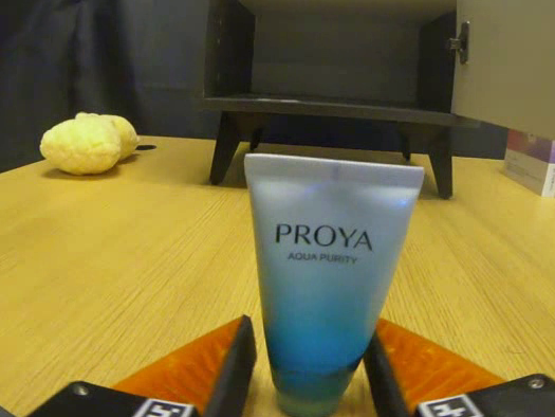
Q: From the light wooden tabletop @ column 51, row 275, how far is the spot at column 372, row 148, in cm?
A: 71.0 cm
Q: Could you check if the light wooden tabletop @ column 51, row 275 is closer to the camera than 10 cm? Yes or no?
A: no
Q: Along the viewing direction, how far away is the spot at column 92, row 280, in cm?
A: 22.8 cm
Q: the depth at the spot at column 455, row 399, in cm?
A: 7.0 cm
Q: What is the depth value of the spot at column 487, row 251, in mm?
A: 276 mm
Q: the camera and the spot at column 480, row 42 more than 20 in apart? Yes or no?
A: no
